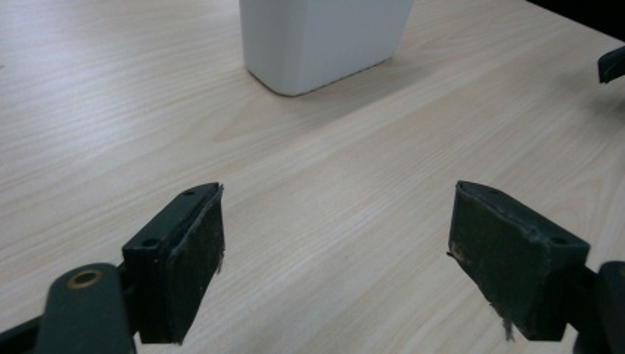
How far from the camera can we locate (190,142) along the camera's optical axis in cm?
21.1

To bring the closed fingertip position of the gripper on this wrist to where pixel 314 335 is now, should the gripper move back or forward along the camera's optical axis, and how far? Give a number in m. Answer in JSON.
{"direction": "forward", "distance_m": 0.031}

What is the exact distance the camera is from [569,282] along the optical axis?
0.064 m

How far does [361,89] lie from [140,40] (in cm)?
20.0

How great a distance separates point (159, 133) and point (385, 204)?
15.4cm

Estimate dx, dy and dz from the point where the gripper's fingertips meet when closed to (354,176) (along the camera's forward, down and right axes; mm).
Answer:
(97, -8, 18)

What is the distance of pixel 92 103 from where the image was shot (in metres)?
0.221

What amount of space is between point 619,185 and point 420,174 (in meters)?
0.159

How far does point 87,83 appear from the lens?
23.5cm

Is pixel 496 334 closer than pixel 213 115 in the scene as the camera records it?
Yes

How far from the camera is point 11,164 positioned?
0.181 m

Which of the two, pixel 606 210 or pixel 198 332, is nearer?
pixel 198 332

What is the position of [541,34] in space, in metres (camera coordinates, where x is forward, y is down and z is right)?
(0.414, -0.186, 0.299)

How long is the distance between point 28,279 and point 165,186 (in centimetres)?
7.2

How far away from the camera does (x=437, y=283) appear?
16.9 cm

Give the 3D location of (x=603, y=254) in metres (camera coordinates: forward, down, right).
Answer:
(0.195, 0.047, 0.179)

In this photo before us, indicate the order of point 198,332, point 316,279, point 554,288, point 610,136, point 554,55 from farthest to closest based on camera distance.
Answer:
1. point 554,55
2. point 610,136
3. point 316,279
4. point 198,332
5. point 554,288

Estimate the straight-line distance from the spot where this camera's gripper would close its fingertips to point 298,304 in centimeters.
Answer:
6.8

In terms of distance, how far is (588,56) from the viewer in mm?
389

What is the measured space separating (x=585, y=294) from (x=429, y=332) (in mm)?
104

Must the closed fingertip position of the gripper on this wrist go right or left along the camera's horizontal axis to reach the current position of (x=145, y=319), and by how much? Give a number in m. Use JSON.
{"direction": "left", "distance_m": 0.045}

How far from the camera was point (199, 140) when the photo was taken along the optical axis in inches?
8.36

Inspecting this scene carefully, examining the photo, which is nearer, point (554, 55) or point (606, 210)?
point (606, 210)

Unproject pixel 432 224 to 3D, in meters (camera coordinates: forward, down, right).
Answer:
(0.193, 0.029, 0.073)

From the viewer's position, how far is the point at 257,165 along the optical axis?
20.5 cm

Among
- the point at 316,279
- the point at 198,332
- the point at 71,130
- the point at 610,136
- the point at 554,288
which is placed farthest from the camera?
the point at 610,136

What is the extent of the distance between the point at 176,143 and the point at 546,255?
0.660 ft
